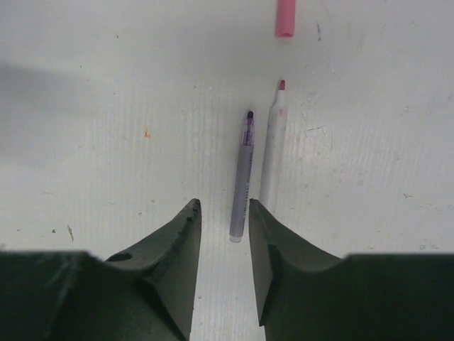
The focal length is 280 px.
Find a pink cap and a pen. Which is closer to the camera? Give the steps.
Pink cap: at (284, 24), depth ≈ 19.2 cm
Pen: at (246, 148), depth ≈ 21.8 cm
Depths: 19.2 < 21.8
Answer: pink cap
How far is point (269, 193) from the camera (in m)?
0.221
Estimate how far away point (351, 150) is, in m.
0.212
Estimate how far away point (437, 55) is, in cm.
19.3
